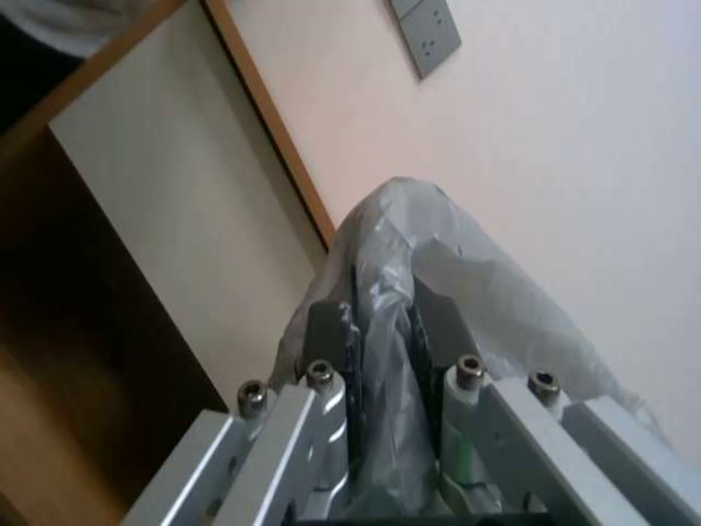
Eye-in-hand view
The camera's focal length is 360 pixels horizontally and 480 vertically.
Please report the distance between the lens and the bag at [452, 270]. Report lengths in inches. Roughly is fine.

6 inches

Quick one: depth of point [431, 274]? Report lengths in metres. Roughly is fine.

0.15 metres

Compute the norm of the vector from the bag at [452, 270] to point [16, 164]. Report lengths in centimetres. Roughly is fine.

38 centimetres

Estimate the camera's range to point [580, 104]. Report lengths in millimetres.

598 millimetres

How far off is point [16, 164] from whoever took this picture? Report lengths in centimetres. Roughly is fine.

31 centimetres

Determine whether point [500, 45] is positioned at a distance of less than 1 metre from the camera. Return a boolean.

true

